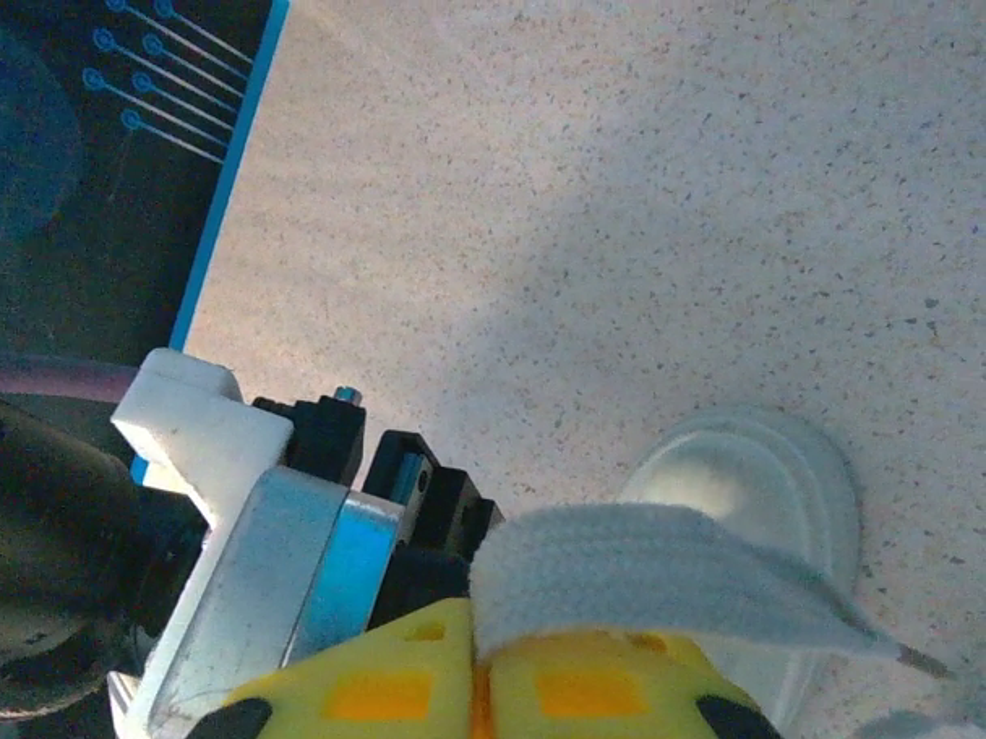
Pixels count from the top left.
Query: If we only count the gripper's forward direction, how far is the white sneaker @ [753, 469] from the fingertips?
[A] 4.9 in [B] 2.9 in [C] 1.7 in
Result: A
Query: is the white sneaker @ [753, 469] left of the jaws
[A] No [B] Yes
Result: A
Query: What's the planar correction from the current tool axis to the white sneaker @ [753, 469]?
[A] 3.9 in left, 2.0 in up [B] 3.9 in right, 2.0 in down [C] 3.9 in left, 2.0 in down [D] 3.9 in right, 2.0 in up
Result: B
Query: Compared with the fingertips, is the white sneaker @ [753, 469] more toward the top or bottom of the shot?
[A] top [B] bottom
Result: A
